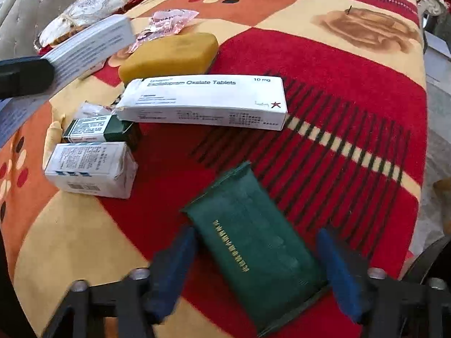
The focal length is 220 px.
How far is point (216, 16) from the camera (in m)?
0.285
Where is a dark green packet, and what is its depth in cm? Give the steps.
Pixel: (264, 260)
Opposite edges: (220, 271), (290, 225)
Apparent span = sqrt((290 - 220)^2 + (271 - 225)^2) = 84 px
Real span: about 4.4 cm
Depth = focal length * real span / apparent span = 220 * 4.4 / 84 = 11.5 cm
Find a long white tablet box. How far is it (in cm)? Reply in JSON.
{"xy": [222, 99], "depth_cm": 14.1}
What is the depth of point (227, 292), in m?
0.108
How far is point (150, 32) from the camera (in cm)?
25.4
